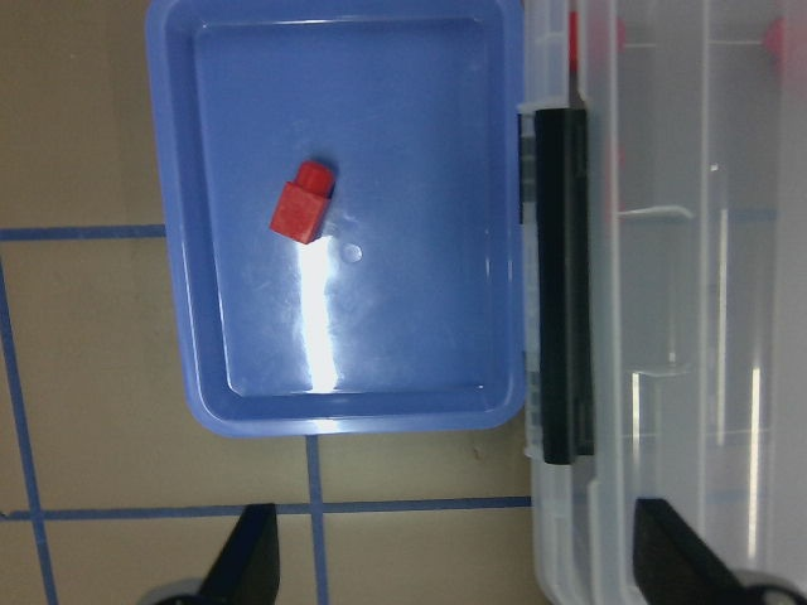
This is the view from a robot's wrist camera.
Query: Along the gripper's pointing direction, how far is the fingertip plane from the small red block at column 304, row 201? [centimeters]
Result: 27.7 centimeters
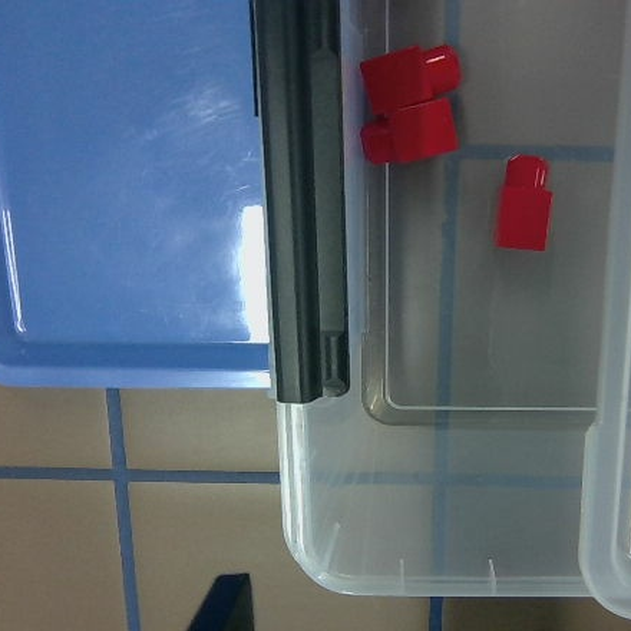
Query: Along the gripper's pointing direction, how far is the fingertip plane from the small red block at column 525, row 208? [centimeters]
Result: 26.4 centimeters
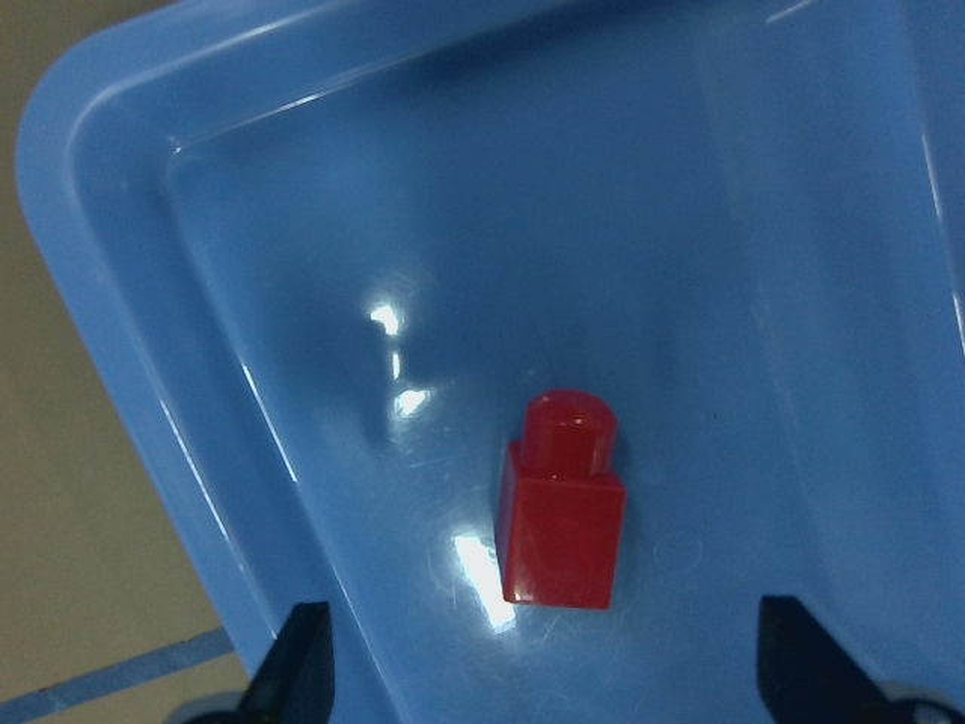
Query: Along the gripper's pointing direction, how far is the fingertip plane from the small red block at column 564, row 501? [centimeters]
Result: 2.6 centimeters
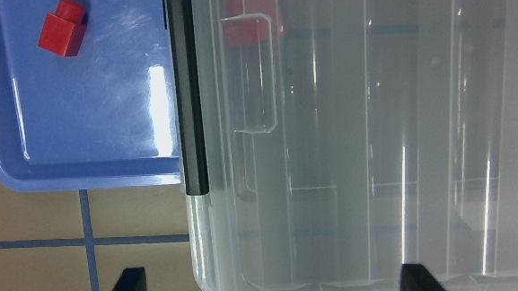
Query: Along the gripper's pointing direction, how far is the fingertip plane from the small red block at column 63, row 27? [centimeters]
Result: 29.2 centimeters
